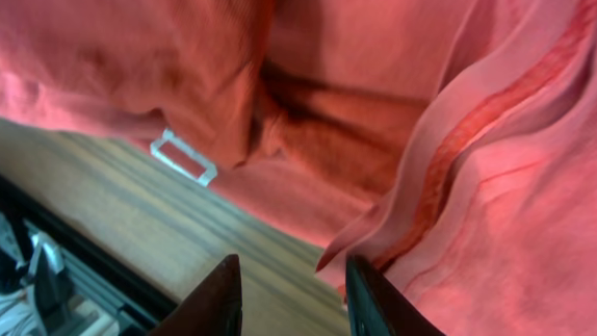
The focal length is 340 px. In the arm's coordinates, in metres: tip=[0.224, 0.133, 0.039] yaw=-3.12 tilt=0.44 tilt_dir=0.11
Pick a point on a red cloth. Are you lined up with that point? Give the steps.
Red cloth: at (333, 72)
Where the gripper would land: (344, 202)
Offset right in the image ≈ -0.008 m
Offset up in the image ≈ 0.045 m
Image right, in the arm's axes = (cos(yaw), sin(yaw)) = (cos(-3.12), sin(-3.12)) = (-1.000, -0.022)
Image up, in the arm's axes = (-sin(yaw), cos(yaw)) = (0.022, -1.000)
Move = offset right × image right + offset up × image up = -0.008 × (-1.000, -0.022) + 0.045 × (0.022, -1.000) = (0.009, -0.045) m
Goal = tip + move = (0.224, 0.133) + (0.009, -0.045) = (0.233, 0.088) m
Distance to move = √(0.009² + (-0.045)²) = 0.046 m
Lined up (within 0.02 m)? 0.046 ≥ 0.02, so no
